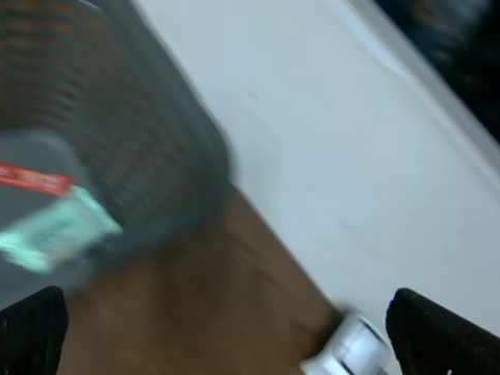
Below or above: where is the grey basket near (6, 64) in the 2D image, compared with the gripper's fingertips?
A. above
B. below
A. above
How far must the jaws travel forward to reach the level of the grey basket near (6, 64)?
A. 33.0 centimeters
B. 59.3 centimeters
A. 33.0 centimeters
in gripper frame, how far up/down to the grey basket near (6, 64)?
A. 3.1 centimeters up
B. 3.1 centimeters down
A. 3.1 centimeters up
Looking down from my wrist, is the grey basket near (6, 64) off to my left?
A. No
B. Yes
B. Yes
